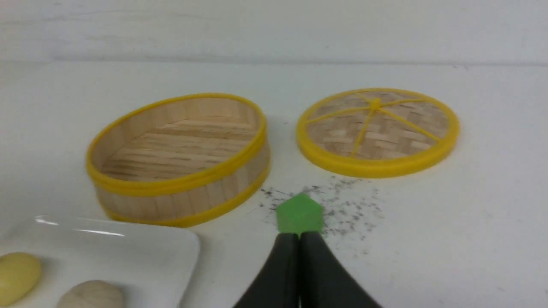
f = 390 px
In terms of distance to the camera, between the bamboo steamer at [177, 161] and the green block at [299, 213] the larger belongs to the bamboo steamer.
